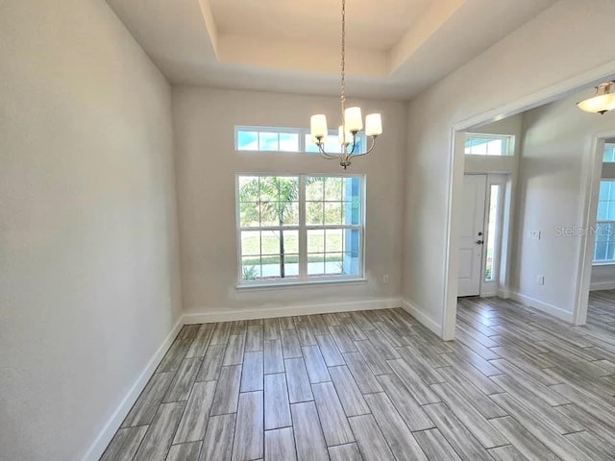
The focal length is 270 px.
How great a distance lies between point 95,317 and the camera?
64.9 inches

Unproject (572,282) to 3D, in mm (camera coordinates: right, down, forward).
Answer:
(3354, 664, 3408)

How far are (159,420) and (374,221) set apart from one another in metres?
3.09

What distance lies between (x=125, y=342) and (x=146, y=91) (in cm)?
212

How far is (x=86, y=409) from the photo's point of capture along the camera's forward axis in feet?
5.06

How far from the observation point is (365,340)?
302 cm

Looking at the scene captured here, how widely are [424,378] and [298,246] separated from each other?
81.1 inches

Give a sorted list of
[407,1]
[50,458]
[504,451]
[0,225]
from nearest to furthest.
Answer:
[0,225], [50,458], [504,451], [407,1]

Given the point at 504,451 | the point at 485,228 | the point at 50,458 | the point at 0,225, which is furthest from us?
the point at 485,228

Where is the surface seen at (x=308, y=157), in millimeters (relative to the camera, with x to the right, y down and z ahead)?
(19, -956, 3498)

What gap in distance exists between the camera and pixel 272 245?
3.62 m

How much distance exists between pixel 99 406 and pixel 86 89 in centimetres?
193

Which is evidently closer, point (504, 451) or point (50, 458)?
point (50, 458)

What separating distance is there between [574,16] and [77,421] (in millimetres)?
3802

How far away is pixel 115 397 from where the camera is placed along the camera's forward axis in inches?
73.1

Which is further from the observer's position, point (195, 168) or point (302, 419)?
point (195, 168)

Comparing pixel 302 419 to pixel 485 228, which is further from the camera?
pixel 485 228

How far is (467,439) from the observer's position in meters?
1.75

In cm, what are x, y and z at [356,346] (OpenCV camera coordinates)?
(52, 125, 290)

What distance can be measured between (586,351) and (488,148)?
9.37 feet

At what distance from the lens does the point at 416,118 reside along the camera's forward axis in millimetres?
3488

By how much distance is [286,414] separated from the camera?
1974 mm

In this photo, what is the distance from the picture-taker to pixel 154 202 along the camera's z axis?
257 cm
